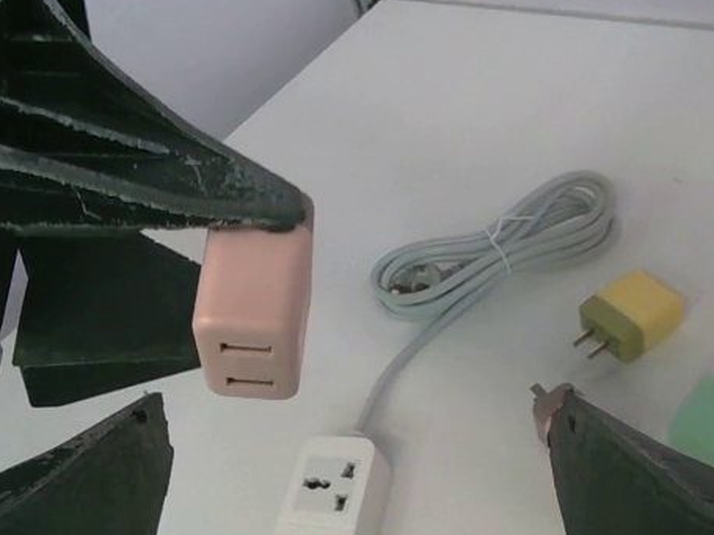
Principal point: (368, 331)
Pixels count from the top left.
Q: From the gripper camera's point of view, where exactly is the pink adapter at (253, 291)? Please answer with x, y, z in centimeters using the axes x right, y down, z forward.
A: (-2.8, -1.0, 16.4)
